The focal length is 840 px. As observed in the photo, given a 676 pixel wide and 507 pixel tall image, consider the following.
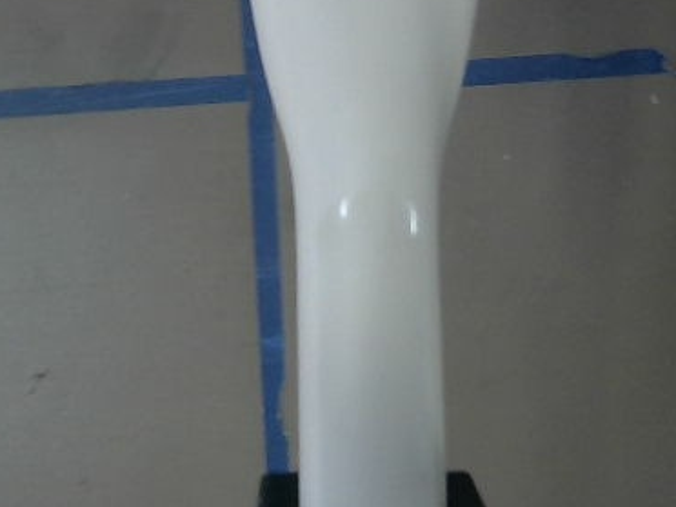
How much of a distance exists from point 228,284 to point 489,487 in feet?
0.505

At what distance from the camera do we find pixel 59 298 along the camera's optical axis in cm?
32.5

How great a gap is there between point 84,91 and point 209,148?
4.9 cm

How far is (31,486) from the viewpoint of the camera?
1.162ft

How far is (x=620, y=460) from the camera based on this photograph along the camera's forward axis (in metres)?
0.388

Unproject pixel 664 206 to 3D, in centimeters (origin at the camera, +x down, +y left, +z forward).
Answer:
(-1.9, -13.2, 34.4)

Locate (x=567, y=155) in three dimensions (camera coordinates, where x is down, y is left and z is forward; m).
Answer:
(-0.039, -0.090, 0.330)

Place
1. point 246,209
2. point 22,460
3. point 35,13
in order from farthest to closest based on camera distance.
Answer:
point 22,460 > point 246,209 > point 35,13

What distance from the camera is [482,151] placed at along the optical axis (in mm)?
325

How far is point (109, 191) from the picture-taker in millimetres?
312

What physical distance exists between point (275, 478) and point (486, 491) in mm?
250

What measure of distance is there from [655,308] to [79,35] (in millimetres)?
256

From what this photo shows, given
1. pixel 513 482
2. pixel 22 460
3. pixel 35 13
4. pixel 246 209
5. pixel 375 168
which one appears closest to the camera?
pixel 375 168

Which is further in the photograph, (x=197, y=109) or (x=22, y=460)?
(x=22, y=460)

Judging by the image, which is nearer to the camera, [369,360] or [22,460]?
[369,360]

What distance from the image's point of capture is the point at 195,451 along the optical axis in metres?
0.358

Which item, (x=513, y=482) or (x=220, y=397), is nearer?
(x=220, y=397)

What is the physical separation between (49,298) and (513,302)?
186 millimetres

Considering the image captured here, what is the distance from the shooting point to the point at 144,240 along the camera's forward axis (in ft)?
1.053

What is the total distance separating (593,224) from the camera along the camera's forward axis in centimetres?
34.3

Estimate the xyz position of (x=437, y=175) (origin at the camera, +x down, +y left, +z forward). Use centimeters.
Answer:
(-1.3, -1.7, 14.2)

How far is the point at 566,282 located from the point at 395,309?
23.1 centimetres

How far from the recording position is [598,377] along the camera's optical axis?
14.56 inches
